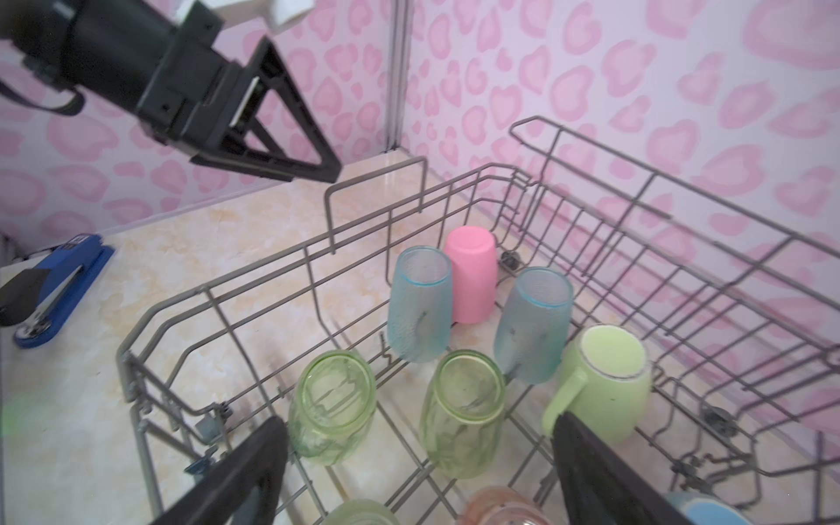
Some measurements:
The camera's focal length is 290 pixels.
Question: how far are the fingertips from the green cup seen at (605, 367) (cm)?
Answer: 24.9

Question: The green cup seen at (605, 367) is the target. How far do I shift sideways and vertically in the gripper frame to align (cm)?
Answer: 17.4 to the right and 11.2 down

